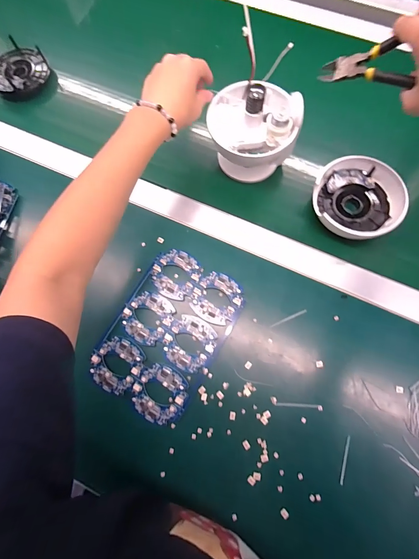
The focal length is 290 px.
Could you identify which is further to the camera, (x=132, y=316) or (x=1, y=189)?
(x=1, y=189)

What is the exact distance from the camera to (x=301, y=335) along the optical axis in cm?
37.0

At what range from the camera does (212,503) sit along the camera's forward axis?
33.0 centimetres

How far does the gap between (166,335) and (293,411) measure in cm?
18.2

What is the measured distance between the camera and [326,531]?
1.026 ft

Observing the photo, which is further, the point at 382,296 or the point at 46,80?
the point at 46,80

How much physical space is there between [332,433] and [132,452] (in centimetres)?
24.4

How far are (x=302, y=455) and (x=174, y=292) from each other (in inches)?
9.87

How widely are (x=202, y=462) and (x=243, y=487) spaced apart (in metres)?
0.054

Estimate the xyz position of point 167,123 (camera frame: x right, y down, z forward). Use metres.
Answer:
(-0.045, -0.168, 0.306)

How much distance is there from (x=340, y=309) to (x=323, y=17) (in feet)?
1.686

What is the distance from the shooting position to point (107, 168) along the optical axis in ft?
0.911

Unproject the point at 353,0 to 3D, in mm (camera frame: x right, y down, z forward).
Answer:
(259, -504, 516)

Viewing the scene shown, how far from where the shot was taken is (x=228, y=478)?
1.099ft

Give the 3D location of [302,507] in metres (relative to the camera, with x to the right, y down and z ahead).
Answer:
(0.105, 0.257, 0.323)

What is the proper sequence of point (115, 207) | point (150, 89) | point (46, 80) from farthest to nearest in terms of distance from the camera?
point (46, 80), point (150, 89), point (115, 207)

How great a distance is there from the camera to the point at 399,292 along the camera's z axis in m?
0.405

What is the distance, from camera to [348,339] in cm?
36.6

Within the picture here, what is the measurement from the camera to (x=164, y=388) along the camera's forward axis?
1.165 ft

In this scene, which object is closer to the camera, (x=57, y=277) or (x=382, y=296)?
(x=57, y=277)

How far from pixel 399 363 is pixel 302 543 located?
0.232m

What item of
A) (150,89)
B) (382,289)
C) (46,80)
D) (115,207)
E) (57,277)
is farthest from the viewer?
(46,80)

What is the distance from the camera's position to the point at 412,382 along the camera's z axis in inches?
13.84
